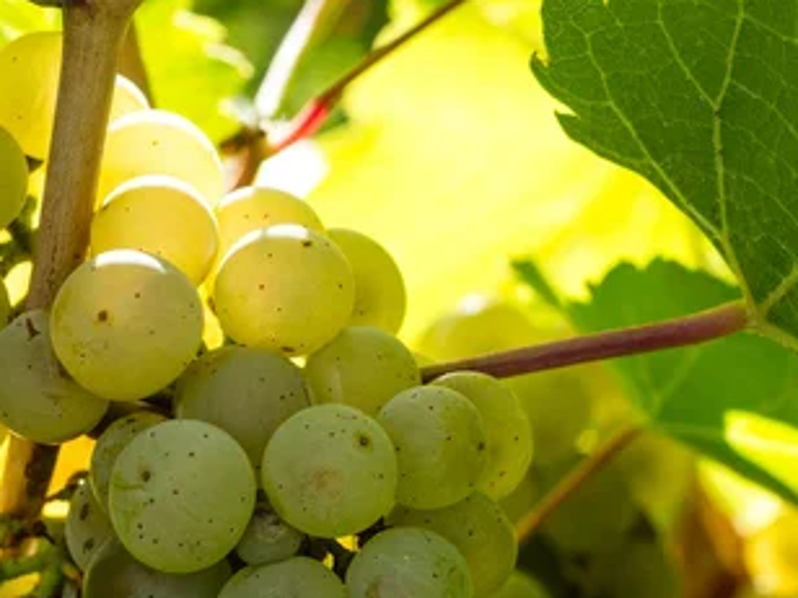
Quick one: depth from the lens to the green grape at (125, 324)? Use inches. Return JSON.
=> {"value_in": 10}
